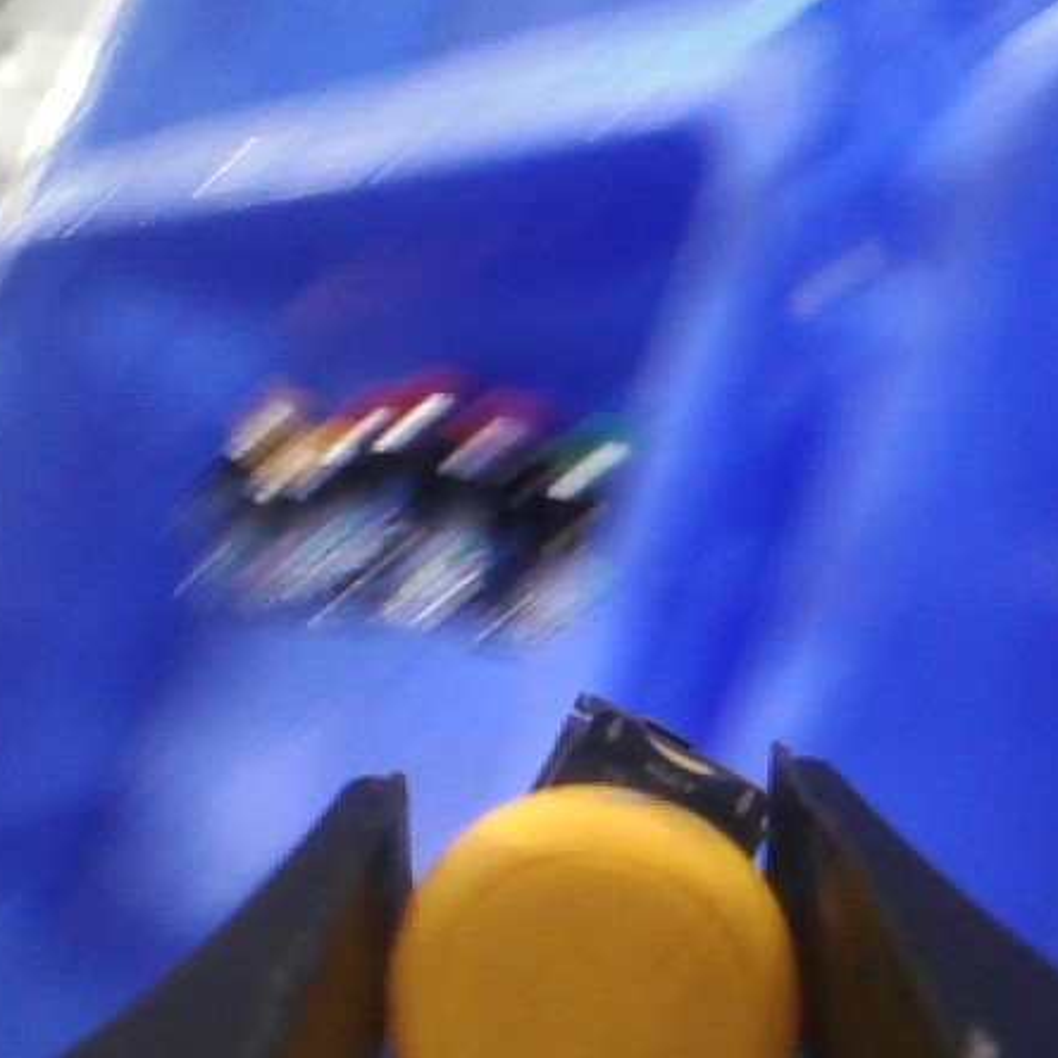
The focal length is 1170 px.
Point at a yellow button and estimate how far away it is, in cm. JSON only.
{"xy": [594, 959], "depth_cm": 10.0}
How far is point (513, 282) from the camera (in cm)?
40.8
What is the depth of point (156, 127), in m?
0.59
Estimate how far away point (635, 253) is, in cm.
36.1
